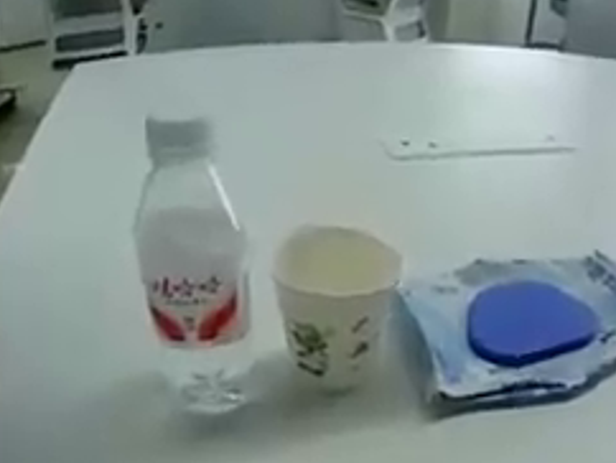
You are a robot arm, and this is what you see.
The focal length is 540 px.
With fingers that open to 3 centimetres, is the paper cup narrow enough for the gripper to close around it?
Options: Yes | No
No

I need the blue disc at the paper cup. Do I move it left or right in the picture?
Options: right | left
left

Look at the paper cup: is the bottle to its left or its right in the photo?
Options: right | left
left

The bottle is the goal; which way does the blue disc move relative to the camera: farther or closer?
Options: closer | farther
closer

Vertically in the image, from the bottle to the blue disc: up or down?
Options: down | up
down

